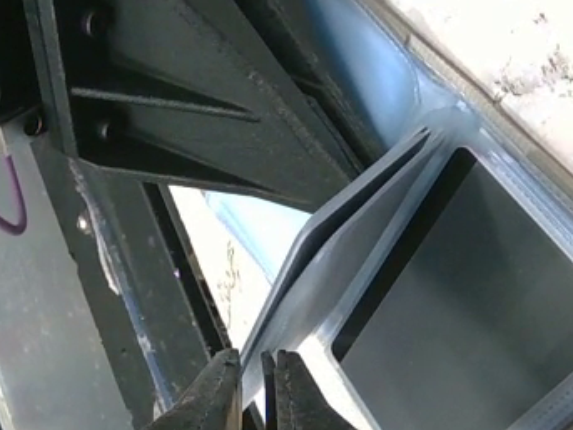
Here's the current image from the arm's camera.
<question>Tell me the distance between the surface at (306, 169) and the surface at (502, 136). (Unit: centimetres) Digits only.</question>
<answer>4.7</answer>
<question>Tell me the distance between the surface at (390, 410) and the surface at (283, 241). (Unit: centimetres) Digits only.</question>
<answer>6.9</answer>
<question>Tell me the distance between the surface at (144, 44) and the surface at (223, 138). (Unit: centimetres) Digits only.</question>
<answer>3.0</answer>
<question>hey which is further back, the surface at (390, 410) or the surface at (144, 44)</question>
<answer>surface at (390, 410)</answer>
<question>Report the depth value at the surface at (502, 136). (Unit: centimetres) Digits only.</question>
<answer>15.6</answer>
